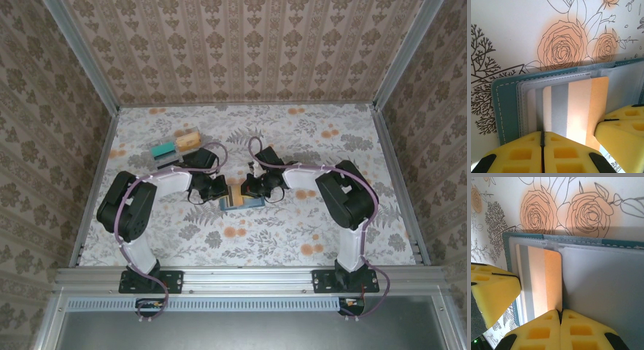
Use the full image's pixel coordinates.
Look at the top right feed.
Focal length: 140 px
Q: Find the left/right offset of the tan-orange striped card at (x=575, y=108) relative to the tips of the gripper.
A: right 2.3cm
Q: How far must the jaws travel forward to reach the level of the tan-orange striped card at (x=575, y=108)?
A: 1.3cm
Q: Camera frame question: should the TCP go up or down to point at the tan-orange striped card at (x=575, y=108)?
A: up
